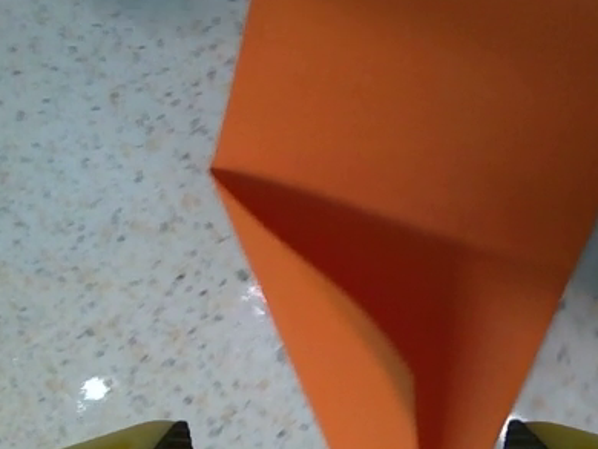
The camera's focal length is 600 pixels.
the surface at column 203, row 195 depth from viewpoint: 17.0 centimetres
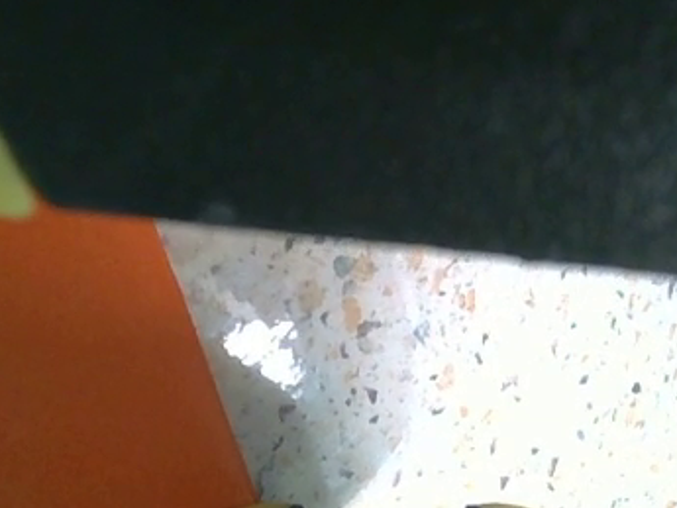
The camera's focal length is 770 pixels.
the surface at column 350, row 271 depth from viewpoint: 9.7 centimetres
